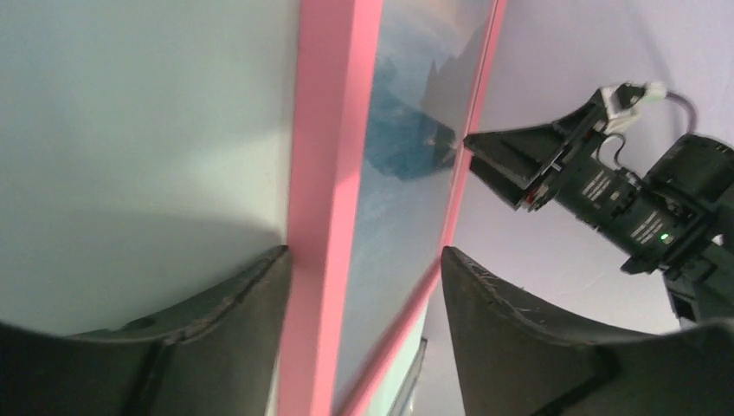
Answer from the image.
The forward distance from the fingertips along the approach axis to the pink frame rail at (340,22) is 3.8 cm.
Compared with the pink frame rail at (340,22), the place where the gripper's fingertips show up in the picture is lower.
